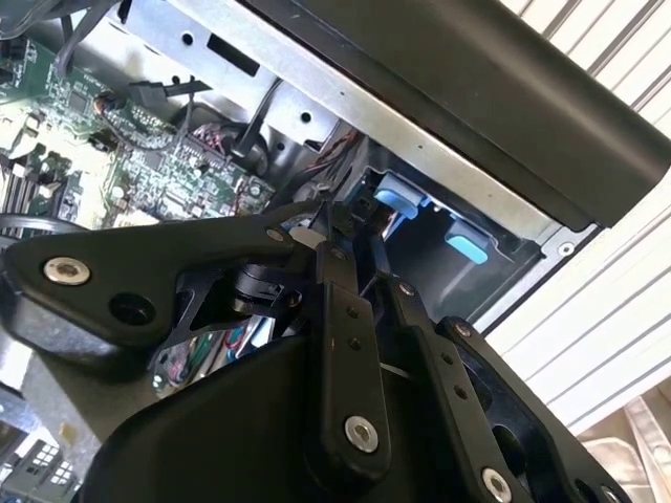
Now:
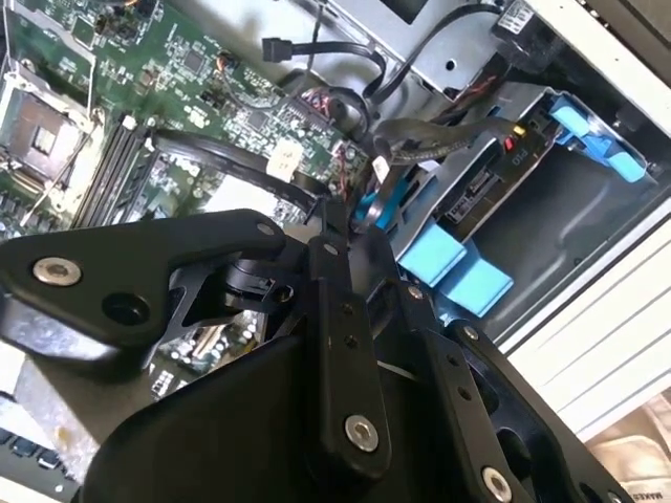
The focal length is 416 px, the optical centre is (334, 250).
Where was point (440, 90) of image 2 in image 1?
[301, 143]
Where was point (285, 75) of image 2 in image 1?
[177, 112]
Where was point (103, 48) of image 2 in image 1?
out of view
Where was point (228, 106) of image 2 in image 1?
[121, 146]
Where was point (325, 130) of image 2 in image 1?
[225, 166]
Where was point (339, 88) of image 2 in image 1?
[231, 124]
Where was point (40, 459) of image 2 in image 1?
out of view
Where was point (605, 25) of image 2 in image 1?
[399, 110]
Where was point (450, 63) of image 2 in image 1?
[305, 115]
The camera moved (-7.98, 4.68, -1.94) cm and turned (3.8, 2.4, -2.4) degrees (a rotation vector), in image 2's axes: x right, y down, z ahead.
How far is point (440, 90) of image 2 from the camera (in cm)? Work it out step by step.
Match in image 1: (301, 143)
Lens distortion: small
Corrected for the turn = (301, 143) rotated by (-3.8, -2.4, 2.4) degrees = (288, 170)
Disparity in x = 288 - 440 = -152 px
Pixels from centre = 288 - 334 = -46 px
Depth = (focal length · move right - pixels from centre · move ahead) / disparity = (416 · (-7.98) - (-46) · (-1.94)) / (-152) = (-3319.68 - 89.24) / (-152) = -3408.92 / (-152) = 22.4 cm
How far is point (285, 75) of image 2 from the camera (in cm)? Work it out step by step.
Match in image 1: (177, 112)
Lens distortion: small
Corrected for the turn = (177, 112) rotated by (-3.8, -2.4, 2.4) degrees = (166, 133)
Disparity in x = 166 - 285 = -119 px
Pixels from centre = 166 - 334 = -168 px
Depth = (focal length · move right - pixels from centre · move ahead) / disparity = (416 · (-7.98) - (-168) · (-1.94)) / (-119) = (-3319.68 - 325.92) / (-119) = -3645.6 / (-119) = 30.6 cm
